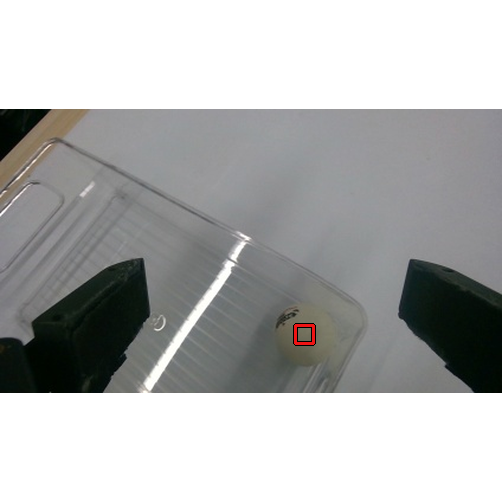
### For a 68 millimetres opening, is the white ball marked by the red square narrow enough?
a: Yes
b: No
a

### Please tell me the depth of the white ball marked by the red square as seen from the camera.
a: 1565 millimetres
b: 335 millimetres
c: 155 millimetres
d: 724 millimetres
c

